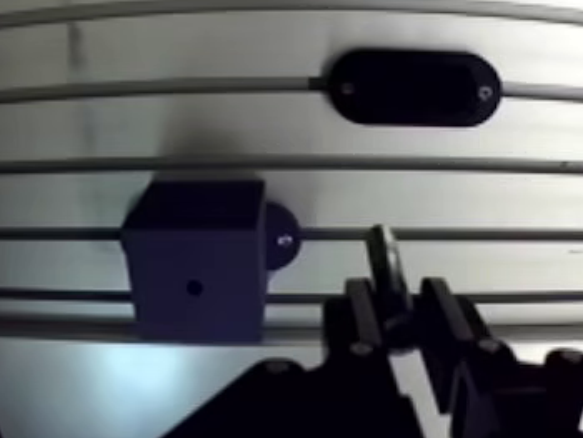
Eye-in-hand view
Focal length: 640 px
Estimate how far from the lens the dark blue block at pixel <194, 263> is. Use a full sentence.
The range from the camera to the dark blue block at pixel <194, 263> is 0.352 meters.

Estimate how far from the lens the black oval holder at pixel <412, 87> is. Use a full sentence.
The range from the camera to the black oval holder at pixel <412, 87> is 0.360 meters.

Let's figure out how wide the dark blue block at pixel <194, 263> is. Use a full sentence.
A grasp on the dark blue block at pixel <194, 263> requires a jaw opening of about 0.076 meters.

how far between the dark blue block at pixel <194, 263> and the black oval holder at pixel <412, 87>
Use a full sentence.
The black oval holder at pixel <412, 87> lies at a distance from the dark blue block at pixel <194, 263> of about 0.161 meters.

